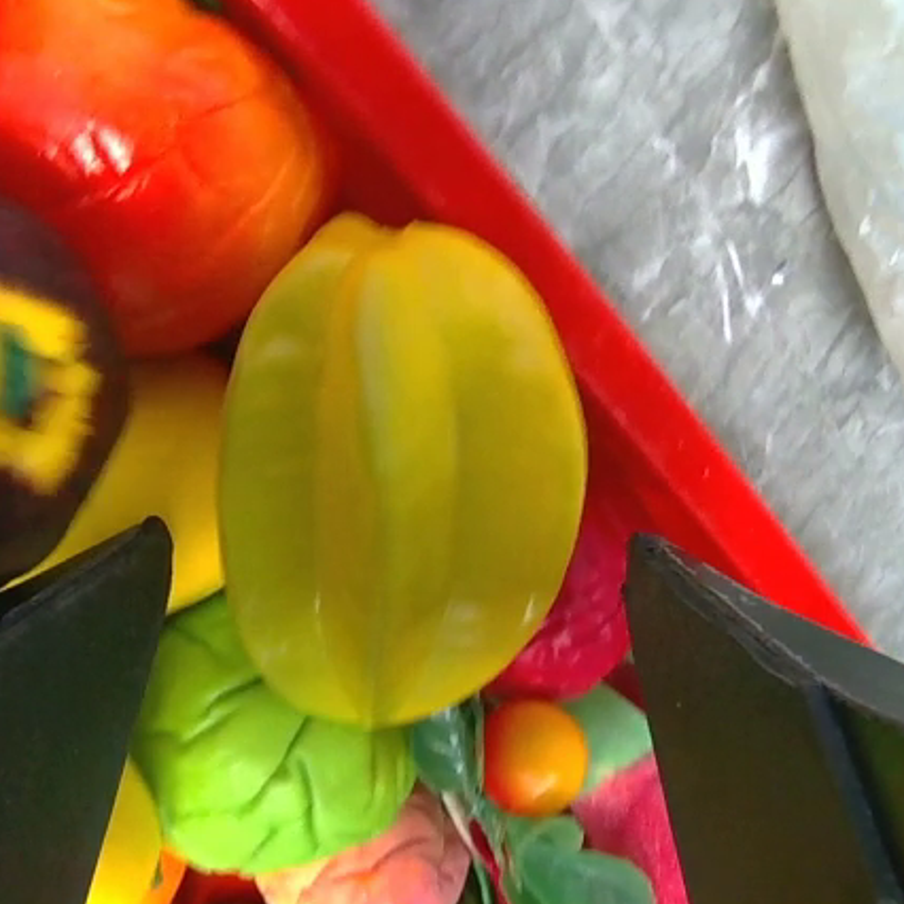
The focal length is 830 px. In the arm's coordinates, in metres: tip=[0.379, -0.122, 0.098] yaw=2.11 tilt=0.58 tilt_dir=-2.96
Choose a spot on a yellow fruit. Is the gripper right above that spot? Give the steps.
Yellow fruit: pixel (130, 847)
Going straight down, the gripper lands at: (394, 547)
Error right in the picture ≈ -0.048 m
Error up in the picture ≈ -0.043 m
Picture right, in the arm's axes = (cos(yaw), sin(yaw)) = (cos(2.11), sin(2.11)) = (-0.513, 0.858)
Picture up, in the arm's axes = (-sin(yaw), cos(yaw)) = (-0.858, -0.513)
Move = error right * picture right + error up * picture up = -0.048 * (-0.513, 0.858) + (-0.043) * (-0.858, -0.513) = (0.062, -0.019) m
Target = tip + move = (0.379, -0.122) + (0.062, -0.019) = (0.441, -0.141) m
Length of the move = sqrt(0.062^2 + (-0.019)^2) = 0.065 m
Lined up (within 0.02 m)? 0.065 >= 0.02, so no
